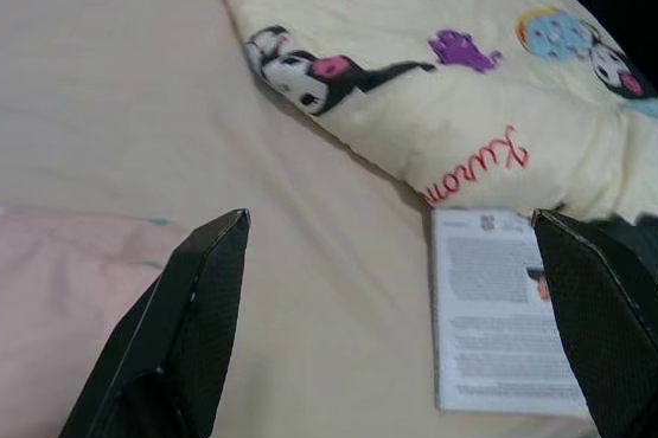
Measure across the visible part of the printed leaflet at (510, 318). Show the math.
Real span ~ 20.5 cm
Opposite edges: (508, 210), (513, 413)
Apparent span = sqrt((513 - 508)**2 + (413 - 210)**2) = 203 px
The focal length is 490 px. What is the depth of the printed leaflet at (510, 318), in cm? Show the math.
Distance = focal length * real span / apparent span = 490 * 20.5 / 203 = 49.5 cm
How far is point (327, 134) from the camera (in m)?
0.613
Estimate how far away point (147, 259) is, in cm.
37.8
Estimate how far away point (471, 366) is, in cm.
47.6
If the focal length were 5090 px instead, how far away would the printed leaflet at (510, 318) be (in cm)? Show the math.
Distance = focal length * real span / apparent span = 5090 * 20.5 / 203 = 514.0 cm
